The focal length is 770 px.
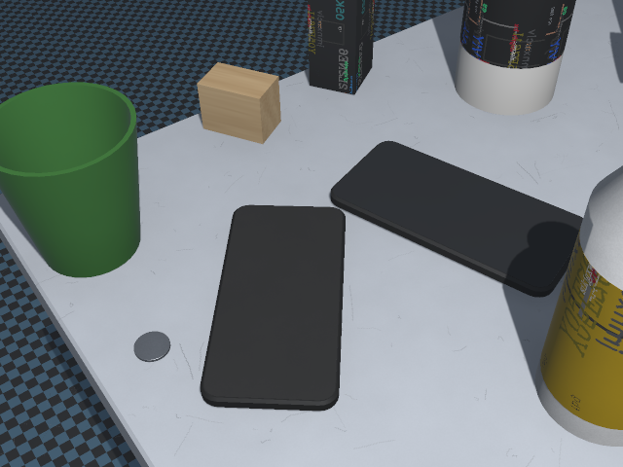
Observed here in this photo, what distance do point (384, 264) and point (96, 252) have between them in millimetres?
170

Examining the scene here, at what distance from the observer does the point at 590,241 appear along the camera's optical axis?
0.319 m

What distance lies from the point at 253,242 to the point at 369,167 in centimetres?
10.2

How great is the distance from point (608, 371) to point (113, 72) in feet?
5.689

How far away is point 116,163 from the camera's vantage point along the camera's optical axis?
1.356 feet

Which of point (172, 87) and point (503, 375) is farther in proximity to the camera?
point (172, 87)

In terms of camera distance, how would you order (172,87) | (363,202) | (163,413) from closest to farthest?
(163,413) → (363,202) → (172,87)

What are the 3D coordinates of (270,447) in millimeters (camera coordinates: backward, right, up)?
(-381, -20, -105)

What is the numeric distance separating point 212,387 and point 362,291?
0.108 meters

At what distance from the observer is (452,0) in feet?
6.979

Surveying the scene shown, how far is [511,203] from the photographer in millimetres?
493

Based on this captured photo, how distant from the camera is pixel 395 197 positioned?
0.499 meters

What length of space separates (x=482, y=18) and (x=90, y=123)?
27.4 centimetres

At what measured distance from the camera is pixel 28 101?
44.9cm

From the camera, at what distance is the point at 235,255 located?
464mm

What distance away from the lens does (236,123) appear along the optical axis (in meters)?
0.552

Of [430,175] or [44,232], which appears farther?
[430,175]

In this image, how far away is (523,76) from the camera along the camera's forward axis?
21.71 inches

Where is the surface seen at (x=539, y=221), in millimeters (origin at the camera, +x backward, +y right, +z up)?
(-481, 142, 8)

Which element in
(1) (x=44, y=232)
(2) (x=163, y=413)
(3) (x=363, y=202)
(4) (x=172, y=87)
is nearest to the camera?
(2) (x=163, y=413)

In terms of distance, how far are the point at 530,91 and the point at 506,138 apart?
40 mm

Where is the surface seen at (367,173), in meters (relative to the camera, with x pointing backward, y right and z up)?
(-0.517, 0.037, 0.040)
